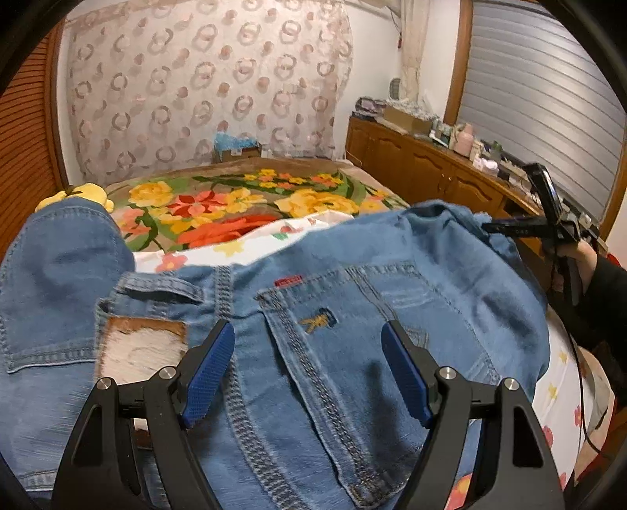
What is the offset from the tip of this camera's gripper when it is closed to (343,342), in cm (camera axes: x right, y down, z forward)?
(2.0, 0.9, 0.1)

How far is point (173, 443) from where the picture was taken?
42 mm

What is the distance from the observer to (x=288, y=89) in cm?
152.8

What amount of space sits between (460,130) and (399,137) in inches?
18.36

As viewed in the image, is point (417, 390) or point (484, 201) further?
point (484, 201)

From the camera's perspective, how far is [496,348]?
136mm

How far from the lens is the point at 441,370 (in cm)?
7.0

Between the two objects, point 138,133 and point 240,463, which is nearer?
point 240,463

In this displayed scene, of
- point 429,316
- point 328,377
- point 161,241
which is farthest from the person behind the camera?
point 161,241

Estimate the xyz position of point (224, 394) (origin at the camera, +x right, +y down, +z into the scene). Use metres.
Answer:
(-0.041, 0.065, 0.103)

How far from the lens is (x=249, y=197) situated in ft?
2.977

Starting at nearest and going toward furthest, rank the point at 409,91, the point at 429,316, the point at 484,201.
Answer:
1. the point at 429,316
2. the point at 484,201
3. the point at 409,91

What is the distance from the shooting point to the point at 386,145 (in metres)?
1.626

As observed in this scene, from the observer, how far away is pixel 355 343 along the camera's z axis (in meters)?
0.132

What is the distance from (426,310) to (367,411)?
0.085m

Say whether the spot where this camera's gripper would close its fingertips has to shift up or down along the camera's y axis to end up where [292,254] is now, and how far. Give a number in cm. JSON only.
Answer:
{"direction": "up", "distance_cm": 4.2}

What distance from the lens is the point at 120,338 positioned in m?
0.098

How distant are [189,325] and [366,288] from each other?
11.6 cm

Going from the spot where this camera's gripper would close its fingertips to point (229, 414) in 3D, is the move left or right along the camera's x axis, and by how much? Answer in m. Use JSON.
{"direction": "left", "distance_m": 0.037}

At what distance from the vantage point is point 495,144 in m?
1.113

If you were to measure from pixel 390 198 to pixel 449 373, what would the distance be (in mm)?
1145

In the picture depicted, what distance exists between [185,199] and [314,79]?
150.2 centimetres

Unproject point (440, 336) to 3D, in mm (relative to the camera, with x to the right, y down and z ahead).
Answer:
(87, 47, 137)

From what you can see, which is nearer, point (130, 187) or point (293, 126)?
point (130, 187)

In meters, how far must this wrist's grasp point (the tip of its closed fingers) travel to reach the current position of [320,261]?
0.058

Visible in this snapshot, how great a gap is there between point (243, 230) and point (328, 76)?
1.674m

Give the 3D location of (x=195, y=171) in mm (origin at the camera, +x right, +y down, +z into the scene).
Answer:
(-548, -453, 1036)
